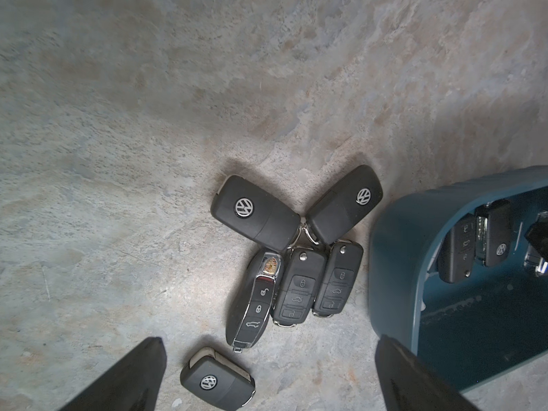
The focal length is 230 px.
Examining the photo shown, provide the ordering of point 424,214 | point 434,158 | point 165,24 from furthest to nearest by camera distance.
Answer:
point 434,158, point 424,214, point 165,24

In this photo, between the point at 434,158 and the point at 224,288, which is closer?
the point at 224,288

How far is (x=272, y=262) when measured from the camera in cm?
17.1

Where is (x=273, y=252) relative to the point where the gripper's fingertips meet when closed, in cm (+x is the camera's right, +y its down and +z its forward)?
(0.1, -2.1, 8.0)

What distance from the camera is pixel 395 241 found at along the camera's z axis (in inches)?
6.72

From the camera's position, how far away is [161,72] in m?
0.137

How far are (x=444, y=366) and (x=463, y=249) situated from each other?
0.102 meters

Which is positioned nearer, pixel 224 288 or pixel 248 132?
pixel 248 132

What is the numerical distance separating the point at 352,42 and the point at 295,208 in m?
0.115

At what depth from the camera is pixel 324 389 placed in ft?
0.765

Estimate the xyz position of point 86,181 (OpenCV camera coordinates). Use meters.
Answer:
(-0.113, -0.014, 0.138)

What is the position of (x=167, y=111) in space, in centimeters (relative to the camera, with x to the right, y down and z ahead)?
(-6.5, -5.4, 14.2)

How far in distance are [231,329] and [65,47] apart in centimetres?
19.1

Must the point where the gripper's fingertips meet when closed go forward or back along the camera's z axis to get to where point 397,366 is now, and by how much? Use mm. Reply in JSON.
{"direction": "back", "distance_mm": 18}

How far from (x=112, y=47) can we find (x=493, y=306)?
418mm

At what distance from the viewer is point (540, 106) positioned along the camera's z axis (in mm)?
226

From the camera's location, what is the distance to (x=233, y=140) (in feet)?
0.515

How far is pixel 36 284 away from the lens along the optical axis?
0.465 ft

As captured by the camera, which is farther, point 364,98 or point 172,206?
point 364,98

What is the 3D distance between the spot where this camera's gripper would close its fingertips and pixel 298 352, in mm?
145

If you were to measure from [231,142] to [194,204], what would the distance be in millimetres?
47

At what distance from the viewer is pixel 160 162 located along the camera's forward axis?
0.147 metres

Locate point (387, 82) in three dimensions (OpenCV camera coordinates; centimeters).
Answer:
(8.5, -8.7, 17.8)

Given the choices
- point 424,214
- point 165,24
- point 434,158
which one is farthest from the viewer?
point 434,158

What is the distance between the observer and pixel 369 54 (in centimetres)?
17.0

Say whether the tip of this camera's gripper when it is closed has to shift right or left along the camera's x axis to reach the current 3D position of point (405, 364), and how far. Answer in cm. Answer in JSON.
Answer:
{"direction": "right", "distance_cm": 4.3}

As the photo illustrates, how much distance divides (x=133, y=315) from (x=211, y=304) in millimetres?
55
